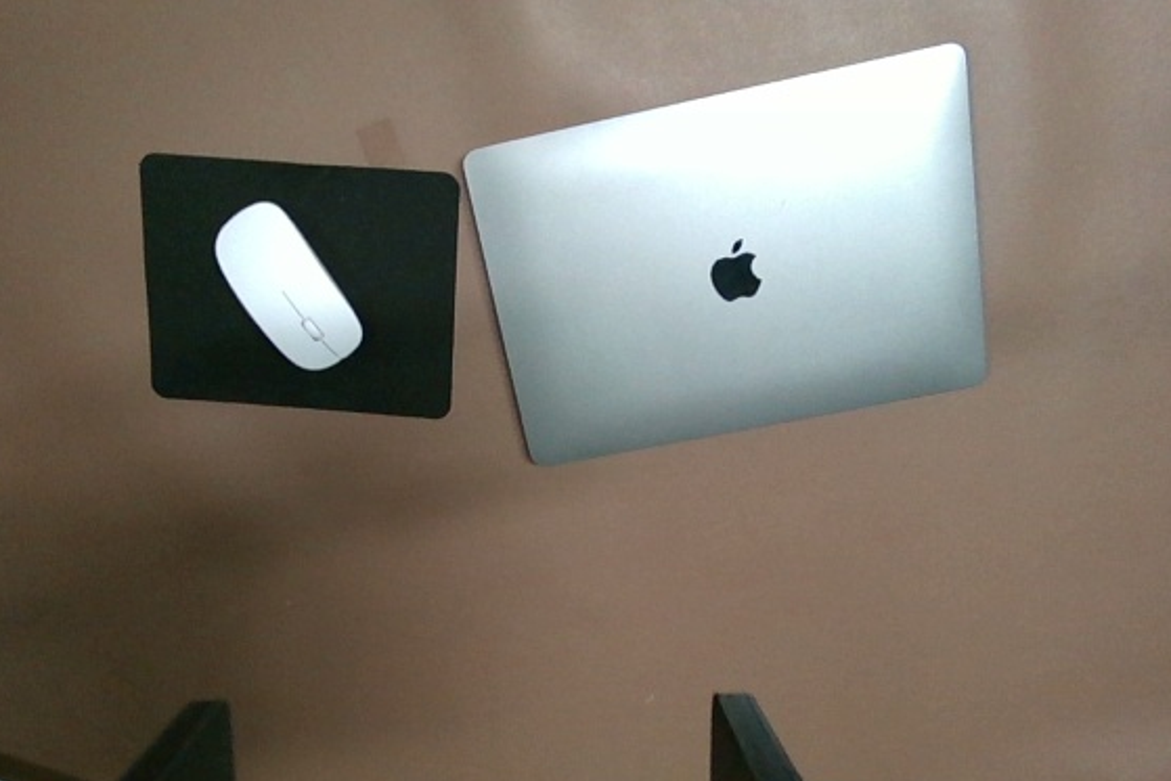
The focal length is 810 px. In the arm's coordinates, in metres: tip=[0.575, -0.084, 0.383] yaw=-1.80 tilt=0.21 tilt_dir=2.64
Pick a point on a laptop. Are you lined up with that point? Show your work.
Laptop: at (746, 258)
Going straight down, the gripper lands at: (546, 335)
Error right in the image ≈ 0.125 m
Error up in the image ≈ 0.048 m
Image right, in the arm's axes = (cos(yaw), sin(yaw)) = (cos(-1.80), sin(-1.80)) = (-0.227, -0.974)
Image up, in the arm's axes = (-sin(yaw), cos(yaw)) = (0.974, -0.227)
Move = error right × image right + error up × image up = 0.125 × (-0.227, -0.974) + 0.048 × (0.974, -0.227) = (0.018, -0.133) m
Goal = tip + move = (0.575, -0.084) + (0.018, -0.133) = (0.593, -0.217) m
Distance to move = √(0.018² + (-0.133)²) = 0.134 m
Lined up (within 0.02 m)? 0.134 ≥ 0.02, so no
